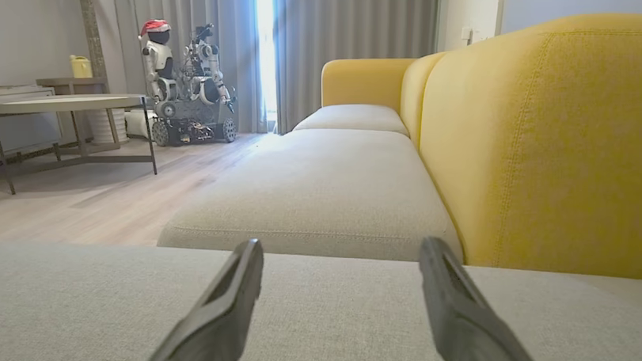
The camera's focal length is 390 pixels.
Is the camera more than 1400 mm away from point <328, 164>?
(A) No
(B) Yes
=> A
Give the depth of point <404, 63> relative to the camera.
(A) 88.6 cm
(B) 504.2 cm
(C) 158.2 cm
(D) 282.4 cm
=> D
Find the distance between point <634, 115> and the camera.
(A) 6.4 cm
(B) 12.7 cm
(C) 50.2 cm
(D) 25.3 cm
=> C
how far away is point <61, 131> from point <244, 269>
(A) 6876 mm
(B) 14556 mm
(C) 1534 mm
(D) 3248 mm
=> D
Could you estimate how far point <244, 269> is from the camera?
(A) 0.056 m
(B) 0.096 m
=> B
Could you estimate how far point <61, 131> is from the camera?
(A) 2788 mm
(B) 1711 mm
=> A
